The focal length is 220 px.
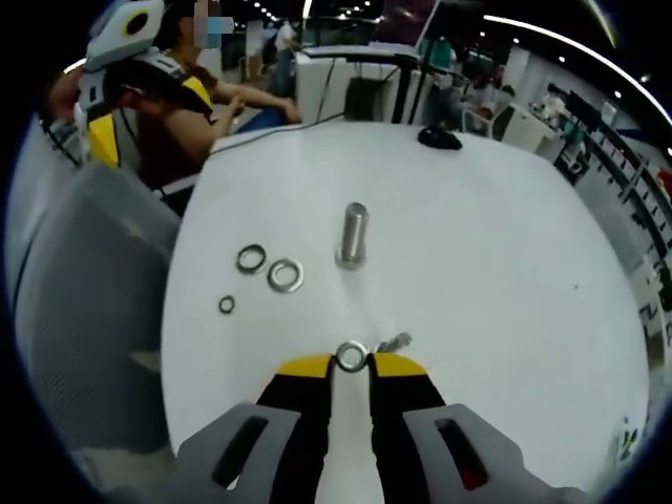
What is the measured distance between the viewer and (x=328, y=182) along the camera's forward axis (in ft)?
0.976

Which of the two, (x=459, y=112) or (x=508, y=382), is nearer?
(x=508, y=382)

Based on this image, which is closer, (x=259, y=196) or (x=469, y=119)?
(x=259, y=196)

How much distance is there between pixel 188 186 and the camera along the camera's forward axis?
0.477 meters

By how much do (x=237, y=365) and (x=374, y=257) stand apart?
16.9cm

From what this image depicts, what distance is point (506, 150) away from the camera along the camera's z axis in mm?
495

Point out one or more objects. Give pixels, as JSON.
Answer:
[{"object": "small washer", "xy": [351, 356]}]

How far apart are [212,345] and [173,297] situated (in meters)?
0.076

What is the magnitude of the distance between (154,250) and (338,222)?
0.235 m

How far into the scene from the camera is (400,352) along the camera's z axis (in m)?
0.175

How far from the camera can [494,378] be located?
0.158m

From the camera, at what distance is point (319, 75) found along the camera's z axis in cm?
140.2

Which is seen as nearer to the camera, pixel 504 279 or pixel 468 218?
pixel 504 279

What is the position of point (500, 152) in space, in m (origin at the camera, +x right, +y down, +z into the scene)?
(0.448, -0.295, 0.466)

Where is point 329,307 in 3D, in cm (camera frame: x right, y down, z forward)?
(-1.2, 4.6, 19.6)

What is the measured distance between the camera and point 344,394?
153 mm

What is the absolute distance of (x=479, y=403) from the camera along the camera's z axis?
0.474ft

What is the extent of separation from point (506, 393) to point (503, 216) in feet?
0.885
